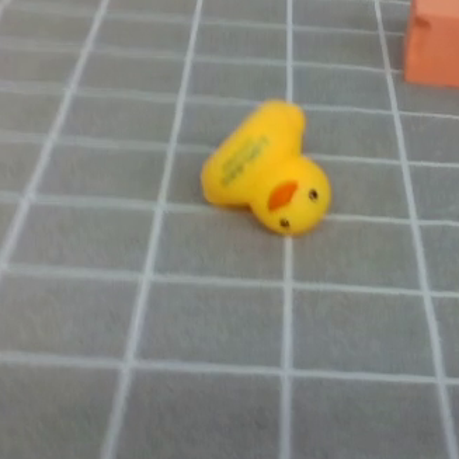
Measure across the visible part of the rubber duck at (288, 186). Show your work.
Physical size ~ 4.4 cm
Opposite edges: (232, 134), (321, 218)
Size in the image = sqrt((321 - 232)**2 + (218 - 134)**2) = 122 px
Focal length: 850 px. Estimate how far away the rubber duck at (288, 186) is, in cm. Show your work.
Distance from the camera = focal length * physical size / size in the image = 850 * 4.4 / 122 = 30.7 cm
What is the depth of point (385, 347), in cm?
27.7
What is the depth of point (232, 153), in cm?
30.0
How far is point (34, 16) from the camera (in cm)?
43.8
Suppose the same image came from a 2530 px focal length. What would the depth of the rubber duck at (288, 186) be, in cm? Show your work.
Distance from the camera = focal length * physical size / size in the image = 2530 * 4.4 / 122 = 91.2 cm
